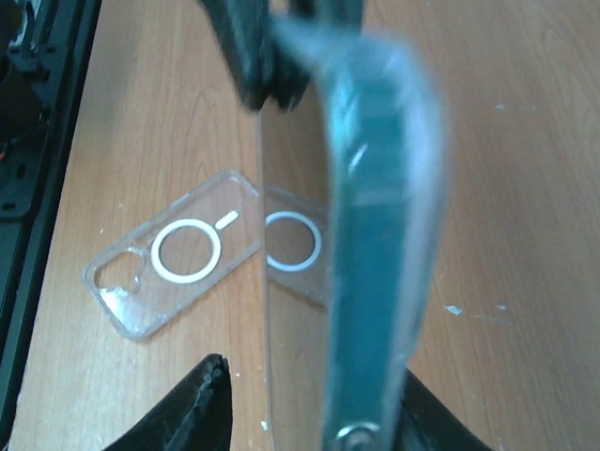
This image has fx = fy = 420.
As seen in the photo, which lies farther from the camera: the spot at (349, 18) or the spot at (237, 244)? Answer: The spot at (237, 244)
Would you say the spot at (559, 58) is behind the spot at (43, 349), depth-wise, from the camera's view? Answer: Yes
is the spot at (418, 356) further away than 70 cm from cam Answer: No
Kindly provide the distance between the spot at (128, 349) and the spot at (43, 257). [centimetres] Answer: Roughly 11.1 cm
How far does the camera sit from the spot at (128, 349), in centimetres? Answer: Roughly 30.6 cm
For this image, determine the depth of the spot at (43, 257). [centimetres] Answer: Roughly 33.7 cm
